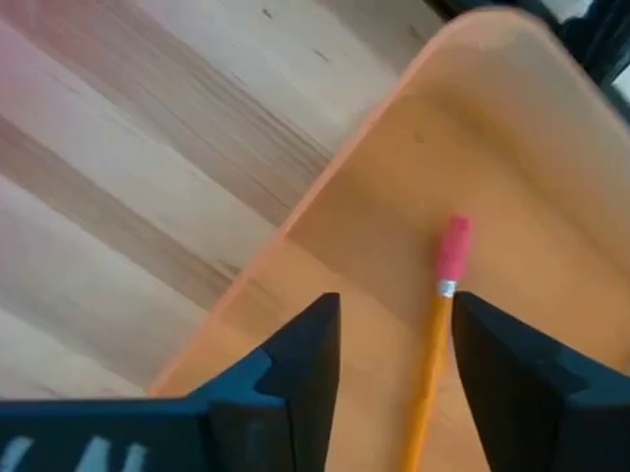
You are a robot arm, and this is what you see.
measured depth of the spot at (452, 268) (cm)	17.0
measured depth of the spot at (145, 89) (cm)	15.3
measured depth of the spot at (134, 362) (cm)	17.9
